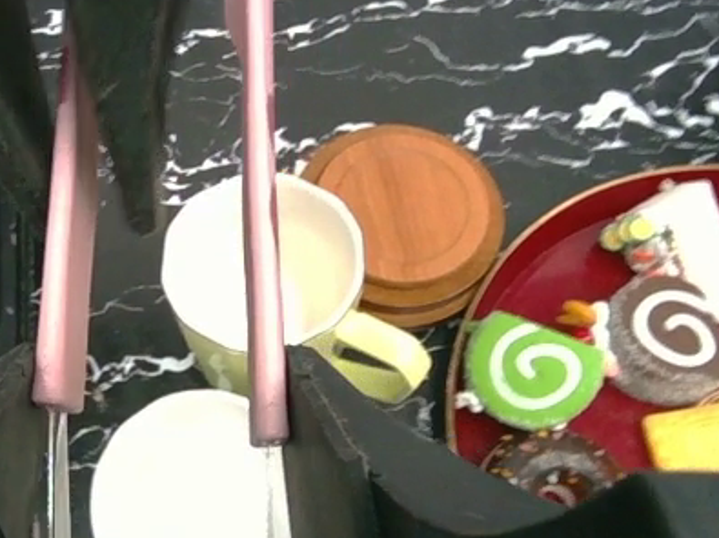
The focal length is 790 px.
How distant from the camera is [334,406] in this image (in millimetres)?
109

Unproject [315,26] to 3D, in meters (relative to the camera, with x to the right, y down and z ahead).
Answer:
(-0.031, -0.161, 0.527)

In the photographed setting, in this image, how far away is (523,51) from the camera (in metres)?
0.527

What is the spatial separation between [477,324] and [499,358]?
23mm

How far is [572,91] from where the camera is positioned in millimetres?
515

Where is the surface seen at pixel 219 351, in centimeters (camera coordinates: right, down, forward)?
(-5.7, 3.3, 31.4)

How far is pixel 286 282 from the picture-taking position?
0.324m

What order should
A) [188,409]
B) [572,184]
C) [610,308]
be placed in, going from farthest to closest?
[572,184]
[610,308]
[188,409]

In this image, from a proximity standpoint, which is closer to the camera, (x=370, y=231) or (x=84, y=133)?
(x=84, y=133)

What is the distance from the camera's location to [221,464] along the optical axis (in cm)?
31.0

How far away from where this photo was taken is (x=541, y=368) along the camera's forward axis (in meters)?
0.383

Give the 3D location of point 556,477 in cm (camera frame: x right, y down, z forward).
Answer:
(8.6, 9.4, 37.8)

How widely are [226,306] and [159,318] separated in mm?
127

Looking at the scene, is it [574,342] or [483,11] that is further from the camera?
[483,11]

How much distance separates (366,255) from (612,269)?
5.48 inches

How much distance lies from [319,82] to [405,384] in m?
0.243

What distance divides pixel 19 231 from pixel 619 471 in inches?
13.46

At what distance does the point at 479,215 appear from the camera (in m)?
0.421

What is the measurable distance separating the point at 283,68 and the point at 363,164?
0.390 feet

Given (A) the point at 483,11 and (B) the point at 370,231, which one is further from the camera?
(A) the point at 483,11

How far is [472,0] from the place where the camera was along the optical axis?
54.4 centimetres

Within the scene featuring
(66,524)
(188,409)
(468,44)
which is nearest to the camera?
(188,409)

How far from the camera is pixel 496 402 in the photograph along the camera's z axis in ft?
1.260
